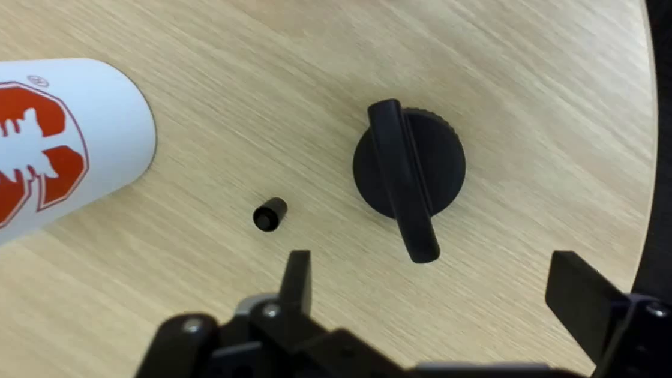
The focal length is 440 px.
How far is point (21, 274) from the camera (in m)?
0.38
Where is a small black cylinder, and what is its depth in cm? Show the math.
Location: (269, 214)
Edge pixels: (257, 227), (284, 200)
Size in the image = √((284 - 257)² + (227 - 200)²) = 38 px
True size ≈ 2.7 cm
Distance from the camera = focal length · true size / size in the image = 440 · 2.7 / 38 = 31.3 cm
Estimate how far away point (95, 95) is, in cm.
25.6
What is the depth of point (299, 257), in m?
0.15
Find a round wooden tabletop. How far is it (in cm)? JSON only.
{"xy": [528, 90], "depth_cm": 25.4}
